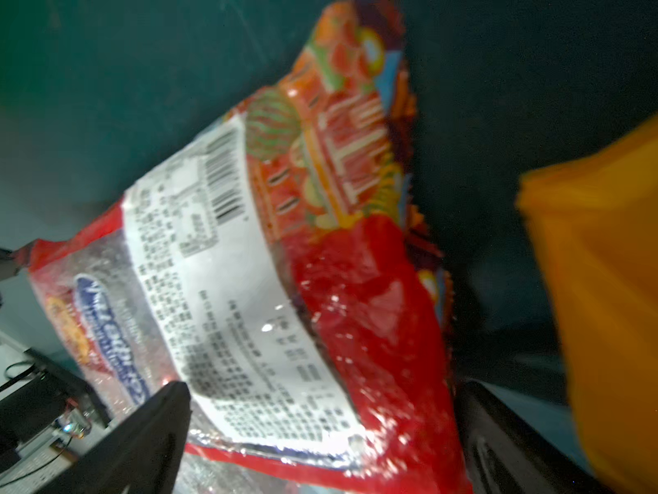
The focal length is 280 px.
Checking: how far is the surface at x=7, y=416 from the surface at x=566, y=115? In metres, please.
~0.570 m
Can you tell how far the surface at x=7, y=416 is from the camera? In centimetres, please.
It's about 32.1 cm away.
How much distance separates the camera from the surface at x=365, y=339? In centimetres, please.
Roughly 7.2 cm from the viewpoint.
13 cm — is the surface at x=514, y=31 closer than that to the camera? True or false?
True.
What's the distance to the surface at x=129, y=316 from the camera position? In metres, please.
I'd say 0.112 m.
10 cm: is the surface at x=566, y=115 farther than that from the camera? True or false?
False.
